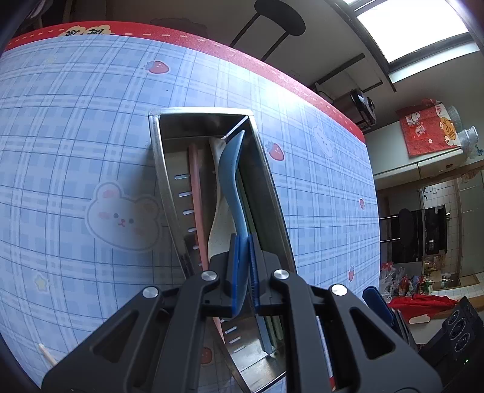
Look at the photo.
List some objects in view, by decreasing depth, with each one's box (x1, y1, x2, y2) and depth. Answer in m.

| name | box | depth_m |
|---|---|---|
| beige spoon | [208, 138, 236, 261] | 0.159 |
| metal cutlery tray | [149, 107, 296, 393] | 0.148 |

